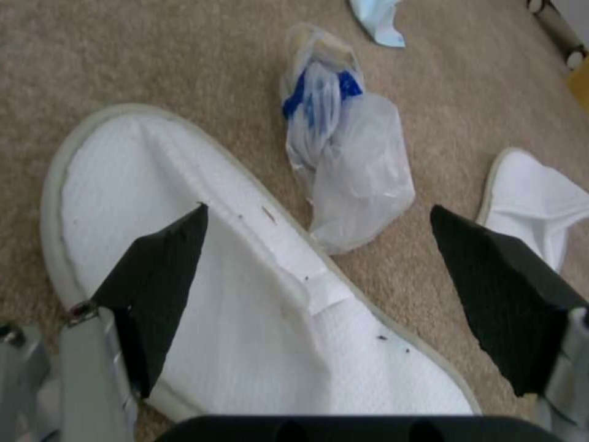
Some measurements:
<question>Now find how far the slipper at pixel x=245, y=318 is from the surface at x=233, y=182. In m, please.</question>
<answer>0.063</answer>
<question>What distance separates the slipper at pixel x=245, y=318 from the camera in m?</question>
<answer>0.156</answer>
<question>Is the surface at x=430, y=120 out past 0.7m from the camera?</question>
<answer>No.</answer>
